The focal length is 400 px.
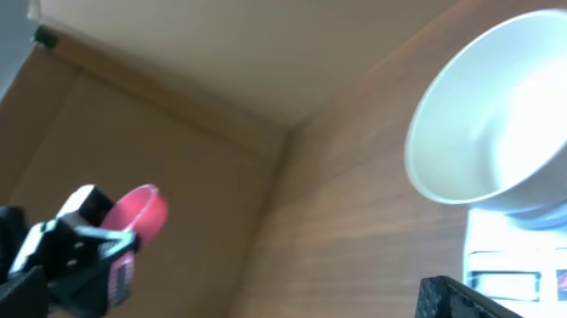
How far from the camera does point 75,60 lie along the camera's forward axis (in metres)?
0.99

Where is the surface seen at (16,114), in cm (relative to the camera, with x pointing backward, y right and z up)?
(-91.8, -67.5, 11.2)

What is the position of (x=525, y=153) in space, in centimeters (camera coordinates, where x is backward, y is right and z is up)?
(-36.5, 20.7, 0.5)

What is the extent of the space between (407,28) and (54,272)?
66.8cm

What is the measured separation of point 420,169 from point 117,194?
79.7 centimetres

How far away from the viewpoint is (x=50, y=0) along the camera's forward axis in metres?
0.91

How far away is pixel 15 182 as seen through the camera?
88.4 cm

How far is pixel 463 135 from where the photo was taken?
41.1 centimetres

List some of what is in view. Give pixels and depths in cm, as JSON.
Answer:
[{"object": "scoop", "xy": [140, 210], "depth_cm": 42.1}, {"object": "bowl", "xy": [511, 113], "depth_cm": 39.1}]

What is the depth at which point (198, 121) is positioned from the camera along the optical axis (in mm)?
1080

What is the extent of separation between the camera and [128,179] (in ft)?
3.21

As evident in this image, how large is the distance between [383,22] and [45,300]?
733 mm

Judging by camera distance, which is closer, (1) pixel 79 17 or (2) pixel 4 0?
(1) pixel 79 17

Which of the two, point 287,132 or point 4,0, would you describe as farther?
point 4,0

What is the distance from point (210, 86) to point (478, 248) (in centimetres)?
82.9

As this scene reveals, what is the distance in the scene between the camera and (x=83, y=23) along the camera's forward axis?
0.95m

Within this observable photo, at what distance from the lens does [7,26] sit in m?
2.05

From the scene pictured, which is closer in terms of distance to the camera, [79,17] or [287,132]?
[79,17]
